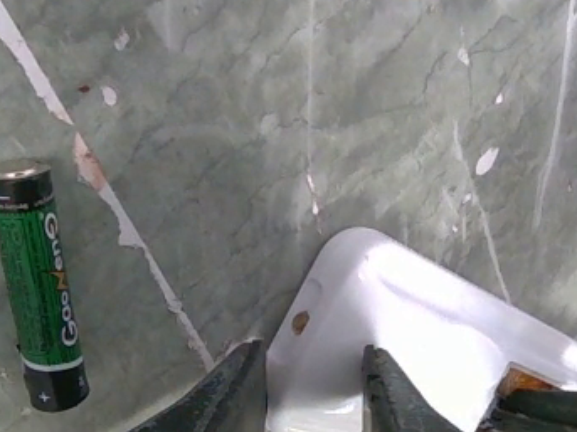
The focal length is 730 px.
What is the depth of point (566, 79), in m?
0.188
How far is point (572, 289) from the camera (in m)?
0.228
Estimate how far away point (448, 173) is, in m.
0.175
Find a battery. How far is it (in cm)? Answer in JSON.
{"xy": [21, 177], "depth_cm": 10.8}
